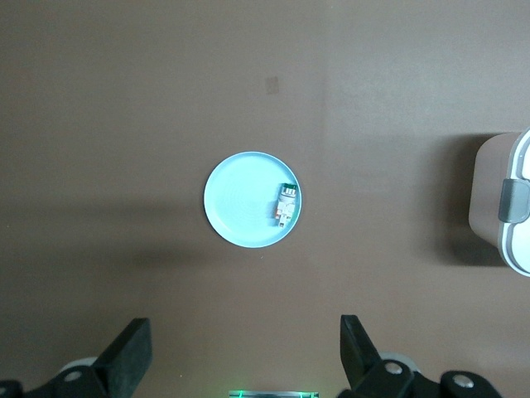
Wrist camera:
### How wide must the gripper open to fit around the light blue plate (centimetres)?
18.9 cm

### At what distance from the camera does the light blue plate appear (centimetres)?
63.1 cm

